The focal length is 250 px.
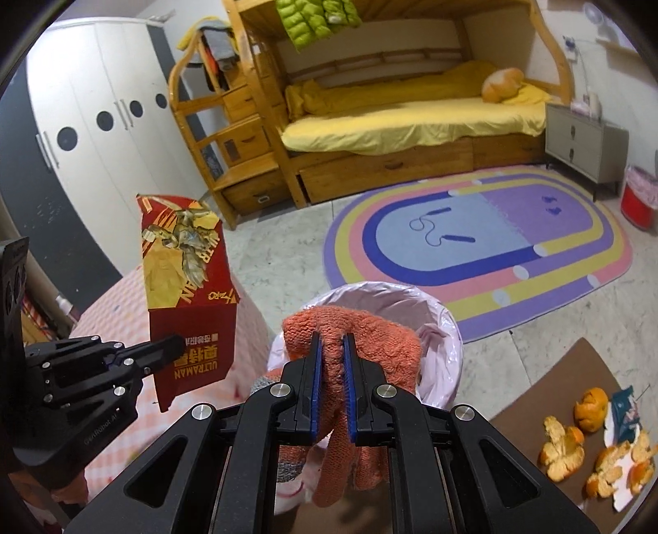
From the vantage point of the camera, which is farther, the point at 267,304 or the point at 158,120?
the point at 158,120

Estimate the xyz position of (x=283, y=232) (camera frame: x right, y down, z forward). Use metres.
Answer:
(-0.237, -0.226, 1.204)

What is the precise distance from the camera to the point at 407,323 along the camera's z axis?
0.424 metres

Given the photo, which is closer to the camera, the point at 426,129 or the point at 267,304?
the point at 267,304

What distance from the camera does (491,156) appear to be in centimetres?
107.5

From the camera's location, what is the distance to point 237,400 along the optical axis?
247 mm

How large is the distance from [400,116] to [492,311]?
1.018 meters

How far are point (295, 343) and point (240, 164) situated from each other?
1.625 meters

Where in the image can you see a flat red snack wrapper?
[187,288]

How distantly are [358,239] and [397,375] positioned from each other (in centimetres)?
89.6

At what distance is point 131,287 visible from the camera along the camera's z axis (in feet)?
1.252

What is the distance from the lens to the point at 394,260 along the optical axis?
85.0cm

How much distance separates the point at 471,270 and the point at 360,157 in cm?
76.1

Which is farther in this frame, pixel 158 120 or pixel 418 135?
pixel 158 120

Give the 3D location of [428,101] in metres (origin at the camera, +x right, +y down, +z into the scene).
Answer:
(0.690, -1.280, 1.402)

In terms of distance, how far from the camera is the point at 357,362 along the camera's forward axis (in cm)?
9.7

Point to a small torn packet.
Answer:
[625, 415]

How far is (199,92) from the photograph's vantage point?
1.850m

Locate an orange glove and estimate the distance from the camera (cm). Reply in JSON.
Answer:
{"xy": [370, 341], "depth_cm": 12.9}

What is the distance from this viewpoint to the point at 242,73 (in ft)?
4.941
